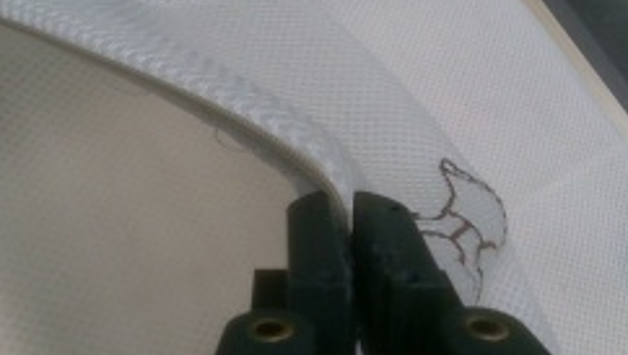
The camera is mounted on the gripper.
1. The spot at (494, 177) and the spot at (592, 14): distance? (Unit: meters)
1.279 metres
2. The spot at (377, 299) and the spot at (330, 32): which is further from the camera?
The spot at (330, 32)
3. Report the depth value at the spot at (489, 330). (Unit: meters)
0.071 metres
4. Please report the distance between the lens and the spot at (333, 242). (Unit: meters)
0.088 metres
5. which one closer to camera, the spot at (278, 81) or the spot at (592, 14)?
The spot at (278, 81)
6. Not the pixel distance, the real one: how far is the spot at (333, 242) from the spot at (489, 330)? (Unit: meters)
0.027 metres
